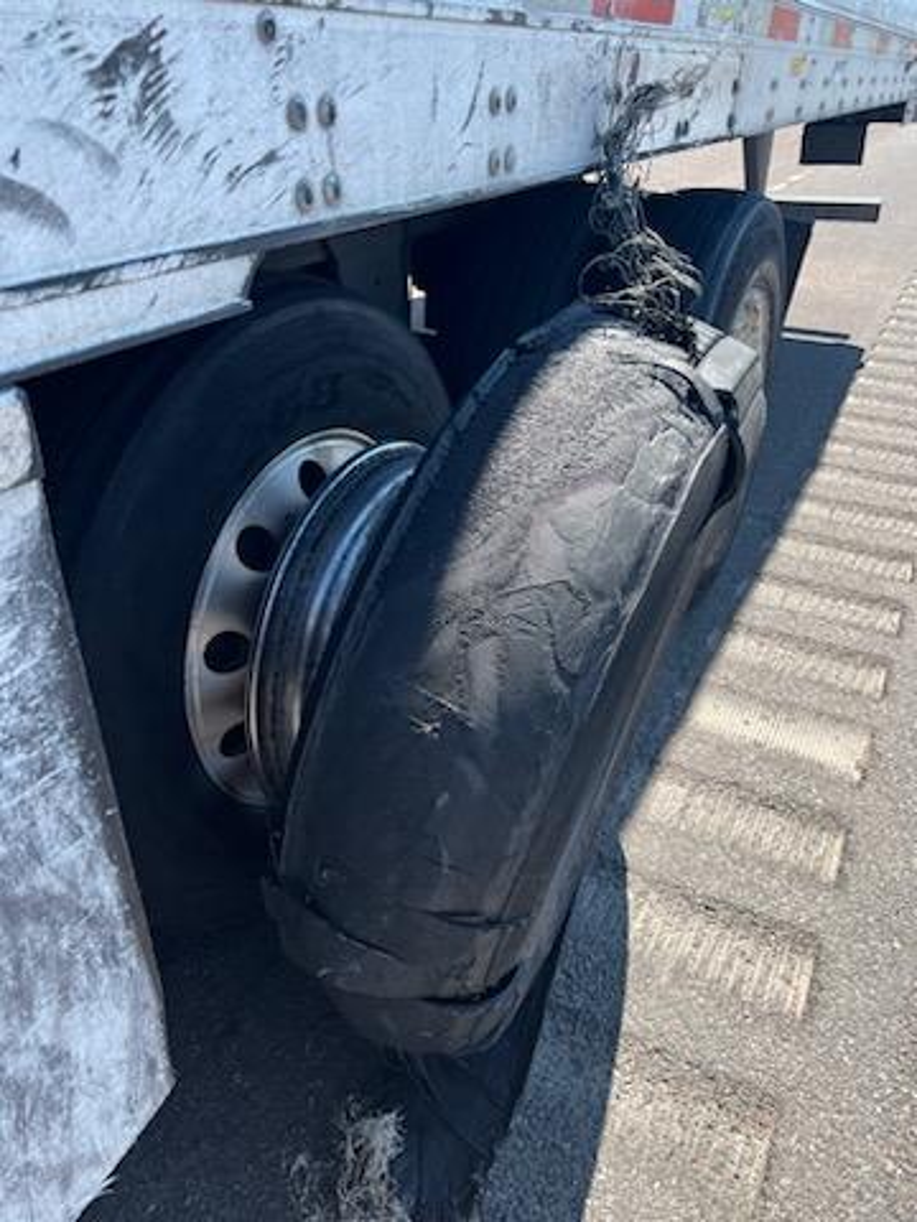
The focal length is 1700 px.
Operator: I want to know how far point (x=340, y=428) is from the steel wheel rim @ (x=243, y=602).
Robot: Point (x=340, y=428) and the steel wheel rim @ (x=243, y=602) sit about 1.0 ft from each other.
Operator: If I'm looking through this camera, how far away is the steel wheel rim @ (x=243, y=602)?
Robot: The picture puts the steel wheel rim @ (x=243, y=602) at a depth of 8.2 ft.
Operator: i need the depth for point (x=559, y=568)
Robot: Looking through the camera, point (x=559, y=568) is about 7.3 ft away.
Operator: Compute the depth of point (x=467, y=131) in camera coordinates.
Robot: The estimated depth of point (x=467, y=131) from the camera is 8.0 ft.
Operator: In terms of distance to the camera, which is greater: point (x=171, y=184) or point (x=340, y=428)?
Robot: Of point (x=171, y=184) and point (x=340, y=428), the one farther from the camera is point (x=340, y=428).
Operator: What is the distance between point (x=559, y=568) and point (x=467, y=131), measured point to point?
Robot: The distance from point (x=559, y=568) to point (x=467, y=131) is 2.2 ft.
